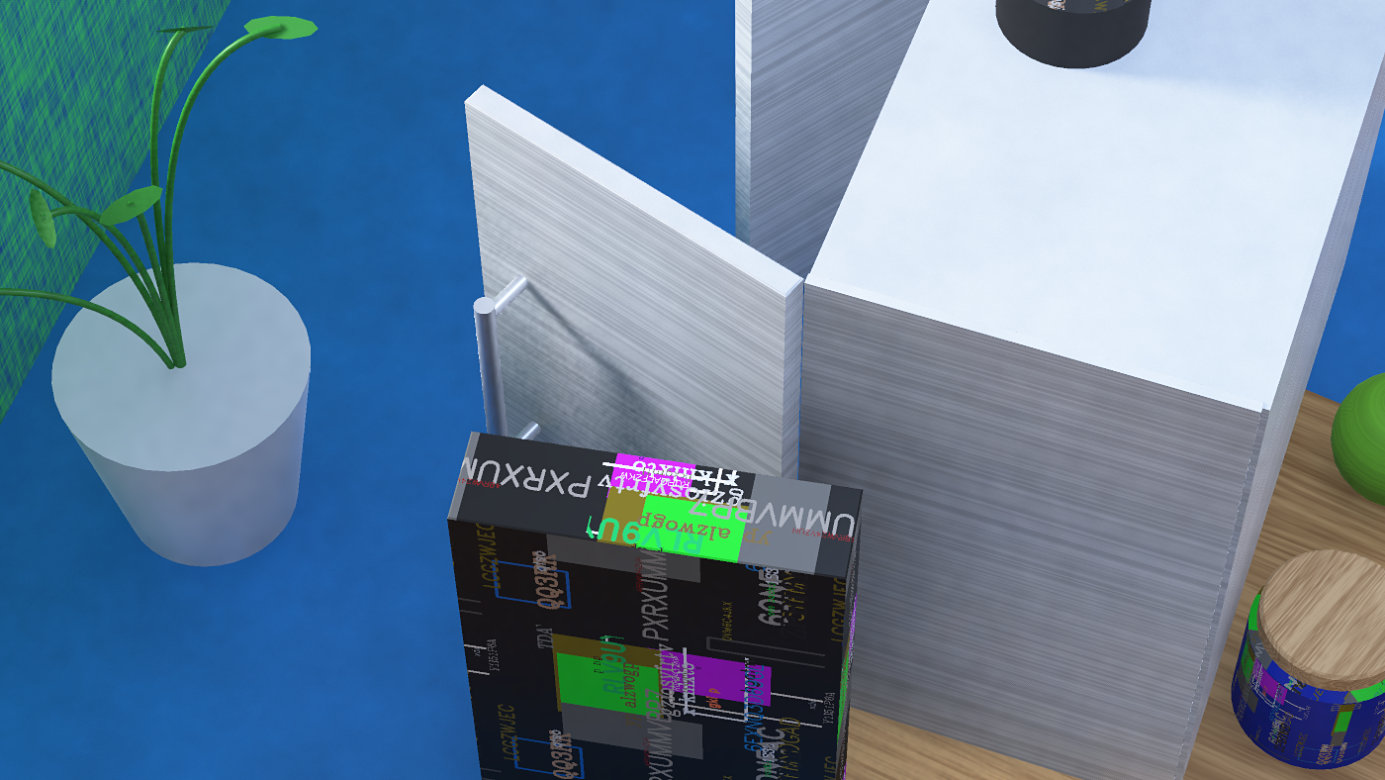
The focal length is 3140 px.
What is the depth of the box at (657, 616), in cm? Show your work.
True size ≈ 19.7 cm
Edge pixels: (458, 604), (854, 628)
Apparent size = sqrt((854 - 458)^2 + (628 - 604)^2) = 397 px
Distance = focal length * true size / apparent size = 3140 * 19.7 / 397 = 155.8 cm
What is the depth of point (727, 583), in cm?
149.0
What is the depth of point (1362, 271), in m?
1.93
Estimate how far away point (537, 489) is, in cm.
149.9
